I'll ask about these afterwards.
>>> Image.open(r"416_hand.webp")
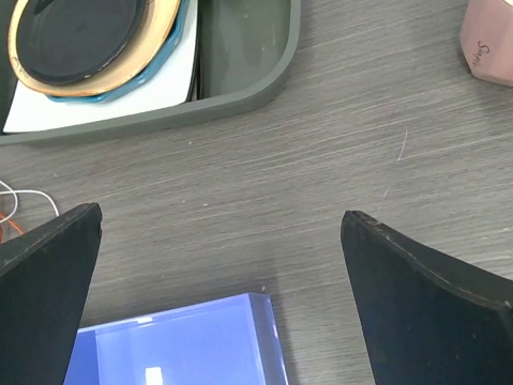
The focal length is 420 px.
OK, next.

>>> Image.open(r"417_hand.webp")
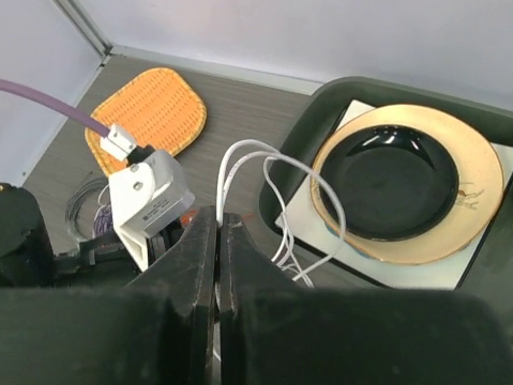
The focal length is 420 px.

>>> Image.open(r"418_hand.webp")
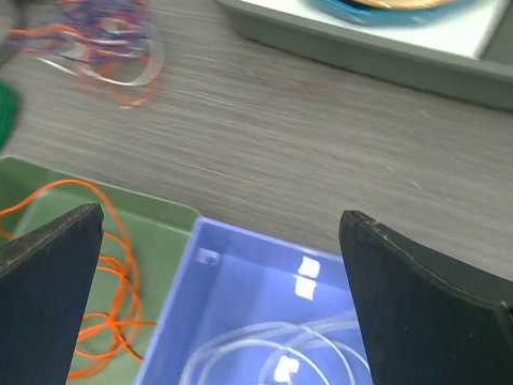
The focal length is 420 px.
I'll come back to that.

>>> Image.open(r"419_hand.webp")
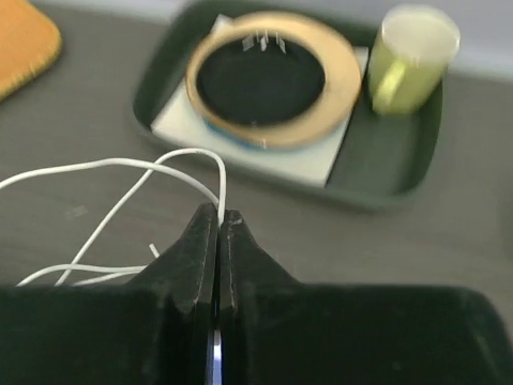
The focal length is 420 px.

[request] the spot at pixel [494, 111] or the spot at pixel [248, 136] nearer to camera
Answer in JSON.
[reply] {"value": "spot at pixel [248, 136]"}
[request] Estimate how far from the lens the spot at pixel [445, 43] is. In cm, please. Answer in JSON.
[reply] {"value_cm": 45.8}
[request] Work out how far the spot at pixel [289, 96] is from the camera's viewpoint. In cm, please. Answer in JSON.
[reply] {"value_cm": 47.7}
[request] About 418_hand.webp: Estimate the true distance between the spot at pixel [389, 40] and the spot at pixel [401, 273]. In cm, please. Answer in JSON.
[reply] {"value_cm": 24.4}
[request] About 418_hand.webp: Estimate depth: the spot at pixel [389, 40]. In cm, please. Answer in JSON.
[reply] {"value_cm": 29.9}
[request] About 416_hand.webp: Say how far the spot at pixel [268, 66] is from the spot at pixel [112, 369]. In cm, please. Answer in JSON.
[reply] {"value_cm": 30.5}
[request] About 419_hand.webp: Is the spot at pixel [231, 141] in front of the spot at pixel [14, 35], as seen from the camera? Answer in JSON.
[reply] {"value": true}
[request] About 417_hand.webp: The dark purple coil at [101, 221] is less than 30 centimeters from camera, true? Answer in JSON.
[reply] {"value": false}
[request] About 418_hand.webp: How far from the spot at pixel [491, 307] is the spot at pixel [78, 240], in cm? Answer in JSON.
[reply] {"value_cm": 10.7}
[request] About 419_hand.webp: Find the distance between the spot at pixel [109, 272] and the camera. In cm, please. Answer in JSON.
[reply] {"value_cm": 44.0}
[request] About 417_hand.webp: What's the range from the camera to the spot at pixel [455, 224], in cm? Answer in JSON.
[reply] {"value_cm": 44.8}
